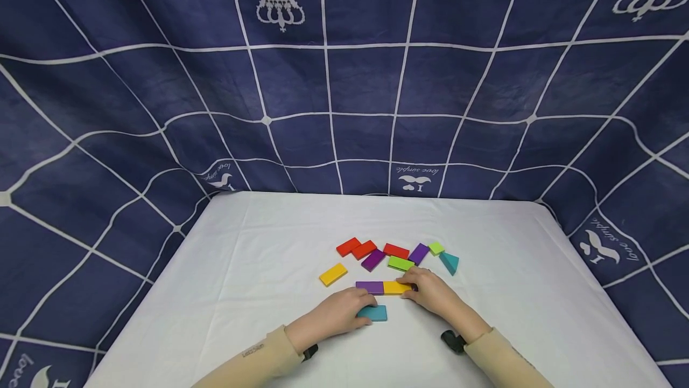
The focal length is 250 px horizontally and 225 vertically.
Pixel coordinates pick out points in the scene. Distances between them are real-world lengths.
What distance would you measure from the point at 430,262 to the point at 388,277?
0.113m

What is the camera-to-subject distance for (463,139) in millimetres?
590

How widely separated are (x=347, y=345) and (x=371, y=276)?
0.157 meters

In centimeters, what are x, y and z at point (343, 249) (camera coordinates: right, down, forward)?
(-1.4, 15.3, 61.9)

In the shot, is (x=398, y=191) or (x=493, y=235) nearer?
(x=493, y=235)

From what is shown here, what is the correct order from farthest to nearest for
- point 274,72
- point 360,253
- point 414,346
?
1. point 360,253
2. point 274,72
3. point 414,346

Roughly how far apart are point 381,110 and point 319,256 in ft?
1.354

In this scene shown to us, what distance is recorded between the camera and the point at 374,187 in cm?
78.9

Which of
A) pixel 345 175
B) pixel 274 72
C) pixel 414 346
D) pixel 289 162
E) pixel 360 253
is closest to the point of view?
pixel 414 346

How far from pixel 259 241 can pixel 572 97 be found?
79.3 centimetres

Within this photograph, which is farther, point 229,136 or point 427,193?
point 427,193

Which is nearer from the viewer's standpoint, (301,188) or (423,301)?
(423,301)

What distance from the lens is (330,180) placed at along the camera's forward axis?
0.744 m

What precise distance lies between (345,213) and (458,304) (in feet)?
1.234

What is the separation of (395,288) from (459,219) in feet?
0.957

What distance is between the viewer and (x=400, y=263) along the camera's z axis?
0.588 metres

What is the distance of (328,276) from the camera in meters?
0.560

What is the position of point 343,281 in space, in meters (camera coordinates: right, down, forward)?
(-0.012, 0.219, 0.557)

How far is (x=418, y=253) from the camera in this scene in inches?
23.73

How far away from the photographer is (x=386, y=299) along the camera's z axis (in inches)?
20.78

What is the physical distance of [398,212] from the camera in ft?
2.302

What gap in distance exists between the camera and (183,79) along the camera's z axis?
0.542m

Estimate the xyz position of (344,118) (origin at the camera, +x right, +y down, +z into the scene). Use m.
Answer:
(-0.010, -0.204, 0.602)
